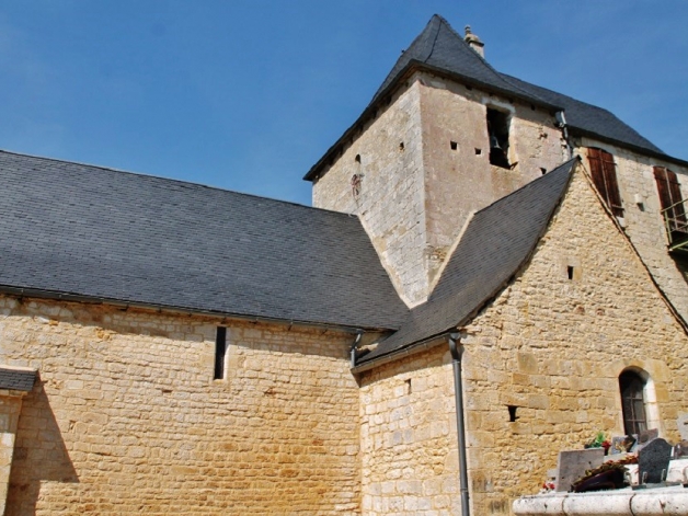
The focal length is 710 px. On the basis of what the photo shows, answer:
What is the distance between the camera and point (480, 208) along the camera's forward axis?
541 inches

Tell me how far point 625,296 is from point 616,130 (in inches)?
314

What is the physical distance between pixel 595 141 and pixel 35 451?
1312cm

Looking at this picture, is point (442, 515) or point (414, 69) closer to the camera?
point (442, 515)

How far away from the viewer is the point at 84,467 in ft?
30.2

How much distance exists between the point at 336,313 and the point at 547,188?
3.91 metres

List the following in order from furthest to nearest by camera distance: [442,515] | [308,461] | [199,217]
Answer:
[199,217], [308,461], [442,515]

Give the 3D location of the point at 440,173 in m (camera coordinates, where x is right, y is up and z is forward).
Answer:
(1.84, 1.60, 13.53)

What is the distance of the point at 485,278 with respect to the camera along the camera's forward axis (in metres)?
10.5

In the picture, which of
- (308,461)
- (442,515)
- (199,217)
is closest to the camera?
(442,515)

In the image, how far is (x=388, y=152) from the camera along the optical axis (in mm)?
14629

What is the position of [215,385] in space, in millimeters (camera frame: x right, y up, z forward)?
(-1871, -1847, 10366)

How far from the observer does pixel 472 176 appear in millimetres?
13981

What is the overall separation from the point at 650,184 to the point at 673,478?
11.8 m

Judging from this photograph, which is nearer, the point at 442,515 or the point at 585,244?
the point at 442,515

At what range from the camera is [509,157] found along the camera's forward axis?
14.8m

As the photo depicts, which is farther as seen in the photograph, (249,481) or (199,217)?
(199,217)

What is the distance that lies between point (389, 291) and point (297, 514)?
440 centimetres

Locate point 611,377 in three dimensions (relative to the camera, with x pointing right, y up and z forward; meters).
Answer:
(3.81, -1.70, 10.17)

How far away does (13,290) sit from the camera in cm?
941

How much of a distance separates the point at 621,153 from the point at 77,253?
12258 millimetres

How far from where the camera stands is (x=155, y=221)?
12.2 m

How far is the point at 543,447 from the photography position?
9.25 meters
